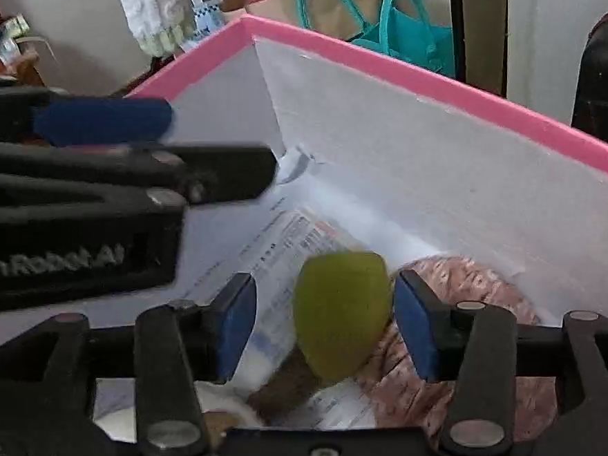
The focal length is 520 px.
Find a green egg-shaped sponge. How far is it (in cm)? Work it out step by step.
Position in the image: (343, 291)
Opposite edges: (342, 252), (342, 379)
Span in pixels = 379 - 252 = 127 px
True span: about 5.3 cm
Depth = focal length * true span / span in pixels = 520 * 5.3 / 127 = 21.7 cm
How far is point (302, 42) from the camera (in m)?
0.22
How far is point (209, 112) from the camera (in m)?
0.24
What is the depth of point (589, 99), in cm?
61.2
